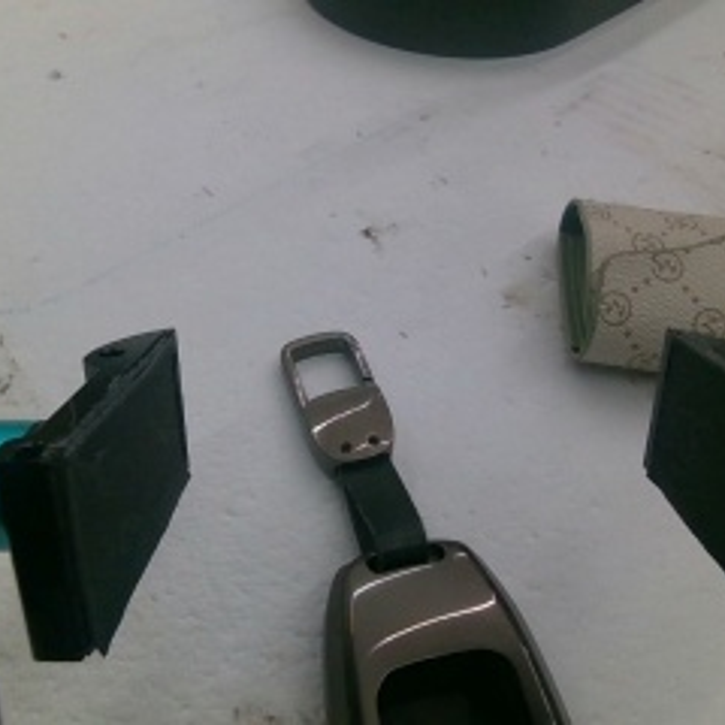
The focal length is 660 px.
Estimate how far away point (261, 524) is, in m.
0.150
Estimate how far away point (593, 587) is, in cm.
14.5
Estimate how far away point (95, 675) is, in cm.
12.8
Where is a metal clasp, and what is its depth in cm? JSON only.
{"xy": [348, 418], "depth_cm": 16.2}
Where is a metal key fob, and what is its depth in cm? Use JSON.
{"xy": [433, 657], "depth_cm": 11.4}
